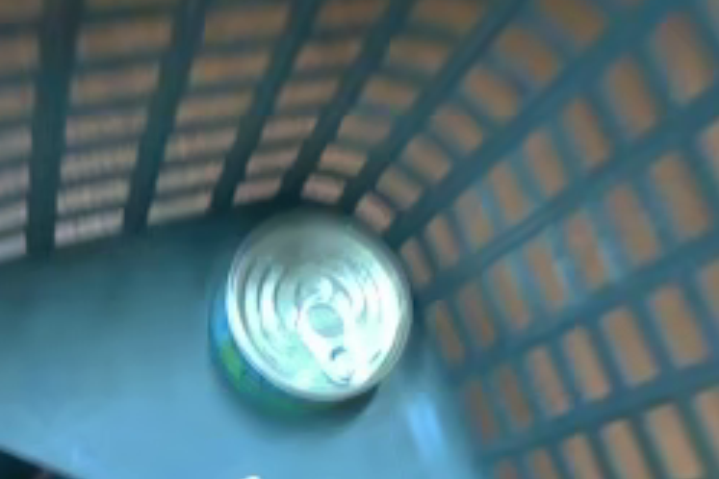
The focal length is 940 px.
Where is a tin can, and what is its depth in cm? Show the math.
Pixel: (310, 307)
Endpoints: (212, 311), (408, 311)
Apparent span = 408 - 212 = 196 px
True span ≈ 7.9 cm
Depth = focal length × true span / apparent span = 940 × 7.9 / 196 = 37.9 cm
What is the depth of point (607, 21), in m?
0.28
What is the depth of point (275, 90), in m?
0.32
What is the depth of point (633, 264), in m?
0.31
